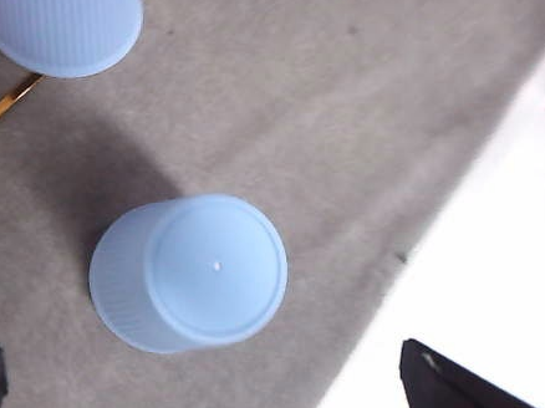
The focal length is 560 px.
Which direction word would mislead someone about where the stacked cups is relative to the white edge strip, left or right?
right
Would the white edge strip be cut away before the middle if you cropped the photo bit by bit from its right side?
yes
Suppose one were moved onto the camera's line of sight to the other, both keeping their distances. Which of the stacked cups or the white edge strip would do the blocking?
the stacked cups
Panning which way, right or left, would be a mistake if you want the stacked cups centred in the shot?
right
